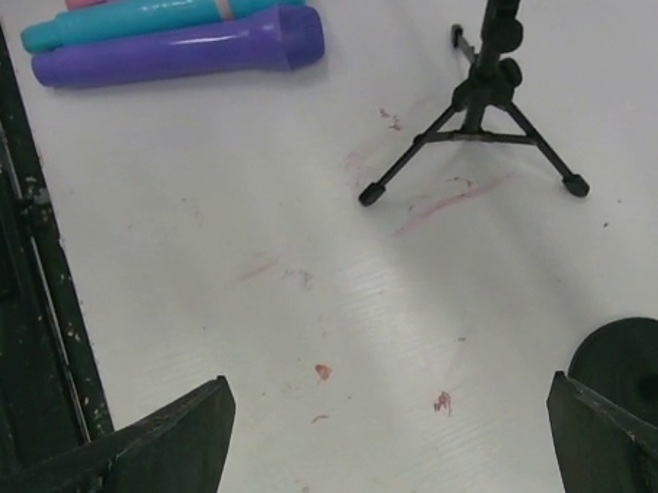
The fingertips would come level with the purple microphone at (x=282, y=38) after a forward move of 37 cm.
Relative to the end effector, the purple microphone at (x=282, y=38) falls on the left.
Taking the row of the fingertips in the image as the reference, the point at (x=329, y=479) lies below it.
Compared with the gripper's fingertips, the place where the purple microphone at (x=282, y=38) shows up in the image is higher.
